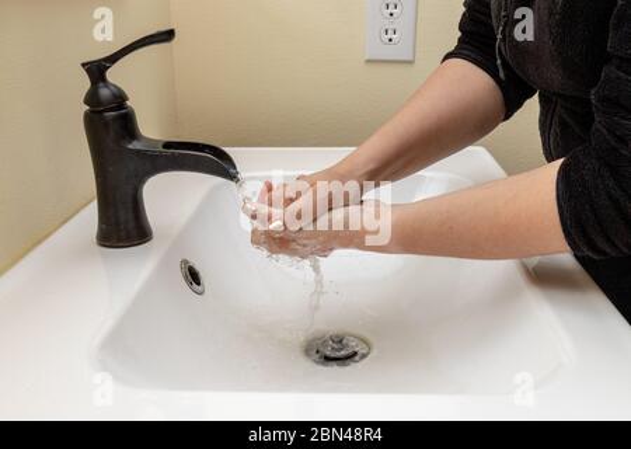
Measure longest side of the drain stopper at (x=337, y=350). Reply in plain English.

In the real world, the longest dimension of the drain stopper at (x=337, y=350) is about 5.7 centimetres.

Give me the depth of the faucet spout at (x=135, y=153). Reply in plain English.

The z-distance from the camera to the faucet spout at (x=135, y=153) is 88.7 centimetres.

the depth at the drain stopper at (x=337, y=350)? Reply in plain English.

The distance from the camera to the drain stopper at (x=337, y=350) is 94.1 centimetres.

